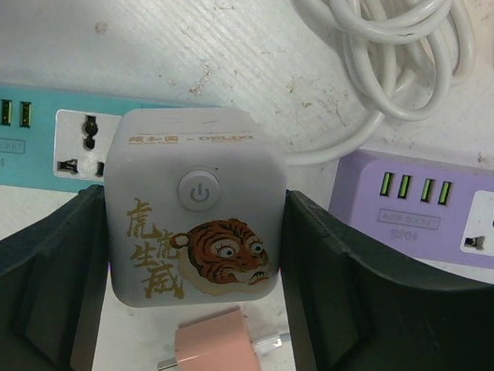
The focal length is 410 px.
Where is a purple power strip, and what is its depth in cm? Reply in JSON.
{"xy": [425, 228], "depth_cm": 21.0}
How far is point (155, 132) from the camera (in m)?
0.130
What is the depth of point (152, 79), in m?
0.225
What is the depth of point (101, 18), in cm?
21.9
